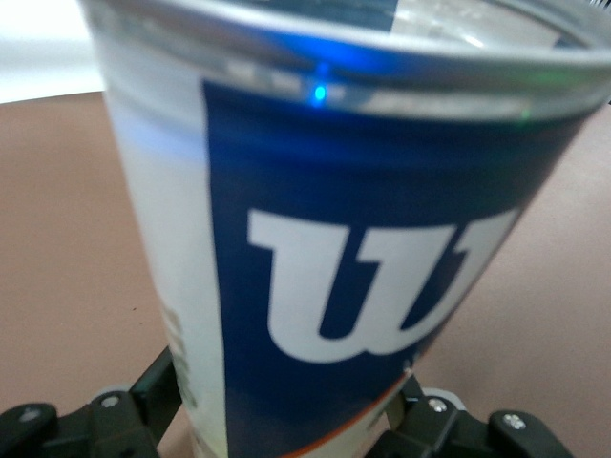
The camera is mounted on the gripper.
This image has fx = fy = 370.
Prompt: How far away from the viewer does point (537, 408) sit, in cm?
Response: About 24.0 centimeters.

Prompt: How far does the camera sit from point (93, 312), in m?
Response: 0.228 meters or so.

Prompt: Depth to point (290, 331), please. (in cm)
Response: I'd estimate 9.4 centimeters.

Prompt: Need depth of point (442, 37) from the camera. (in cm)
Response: Depth: 23.3 centimeters.

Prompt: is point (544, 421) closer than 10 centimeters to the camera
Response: no

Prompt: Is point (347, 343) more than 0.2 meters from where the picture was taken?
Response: no

